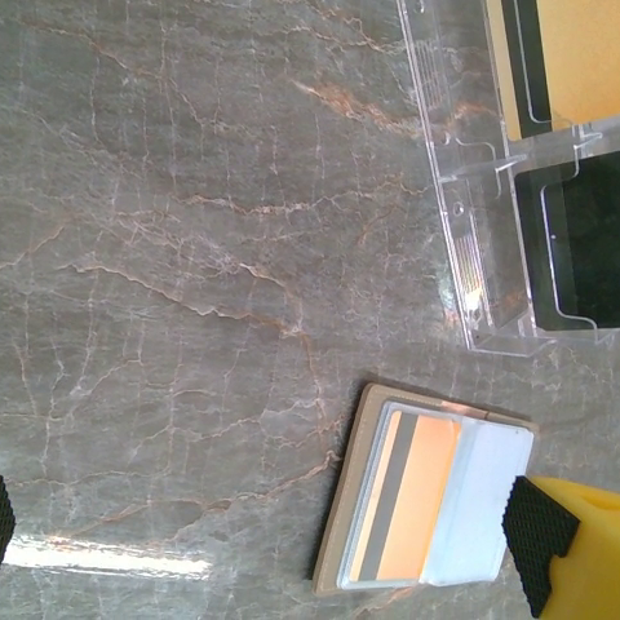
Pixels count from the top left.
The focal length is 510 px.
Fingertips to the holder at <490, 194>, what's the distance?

0.246 metres

